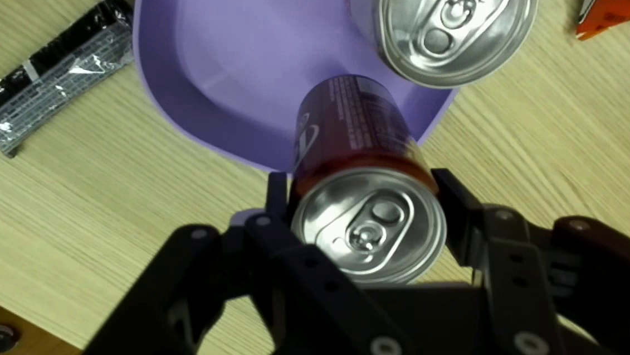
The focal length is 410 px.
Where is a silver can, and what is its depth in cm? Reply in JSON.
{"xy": [368, 216], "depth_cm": 14.1}
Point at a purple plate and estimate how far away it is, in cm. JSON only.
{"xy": [247, 34], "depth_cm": 25.4}
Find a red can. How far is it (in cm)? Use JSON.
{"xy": [353, 135], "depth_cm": 15.0}
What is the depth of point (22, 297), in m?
0.37
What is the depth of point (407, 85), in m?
0.26
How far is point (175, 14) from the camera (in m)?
0.25
